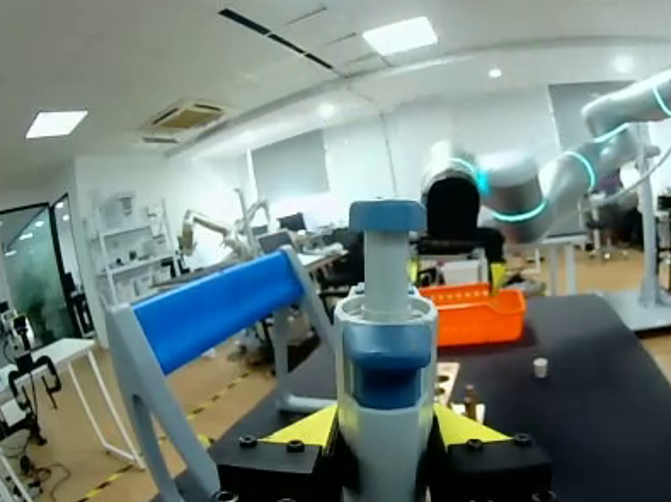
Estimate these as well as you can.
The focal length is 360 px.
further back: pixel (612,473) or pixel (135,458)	pixel (135,458)
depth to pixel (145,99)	3.2 m
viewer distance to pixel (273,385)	2.4 m
